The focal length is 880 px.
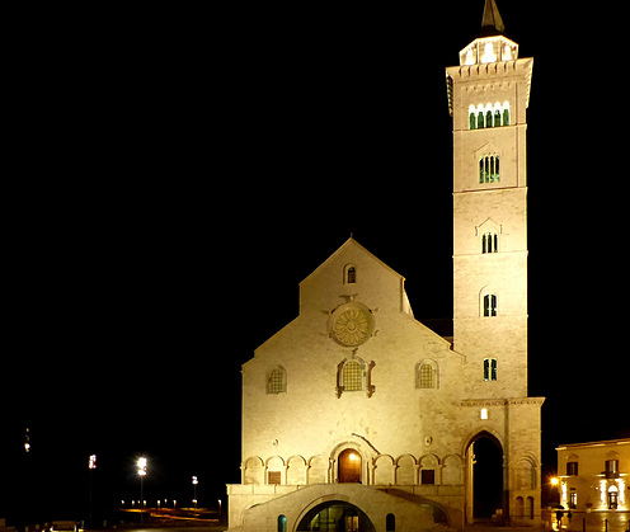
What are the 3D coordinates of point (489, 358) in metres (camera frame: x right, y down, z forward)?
(9.18, 4.88, 46.03)

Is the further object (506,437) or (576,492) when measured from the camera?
(576,492)

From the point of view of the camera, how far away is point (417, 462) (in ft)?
147

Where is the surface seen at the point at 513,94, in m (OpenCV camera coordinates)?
(11.05, -9.52, 49.19)

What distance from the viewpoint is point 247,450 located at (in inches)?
1879

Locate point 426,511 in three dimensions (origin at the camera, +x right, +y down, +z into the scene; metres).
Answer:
(5.13, 11.31, 40.19)

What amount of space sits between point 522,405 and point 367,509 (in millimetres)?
9975

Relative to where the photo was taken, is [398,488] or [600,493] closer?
[398,488]

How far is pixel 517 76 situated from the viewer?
49159 millimetres

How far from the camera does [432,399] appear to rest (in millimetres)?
45558

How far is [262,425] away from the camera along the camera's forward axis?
47.7m

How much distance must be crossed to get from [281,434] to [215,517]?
653 inches

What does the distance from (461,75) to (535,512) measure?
2406 cm

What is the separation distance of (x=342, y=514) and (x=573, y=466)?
97.7 feet

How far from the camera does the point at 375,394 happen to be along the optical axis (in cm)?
4635

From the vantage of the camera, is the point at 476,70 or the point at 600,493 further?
the point at 600,493

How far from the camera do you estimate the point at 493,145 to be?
48715 millimetres

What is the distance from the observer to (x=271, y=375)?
48.4 meters

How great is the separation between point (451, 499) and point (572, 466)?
25941 millimetres

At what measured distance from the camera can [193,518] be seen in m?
55.7

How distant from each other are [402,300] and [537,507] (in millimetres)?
12632
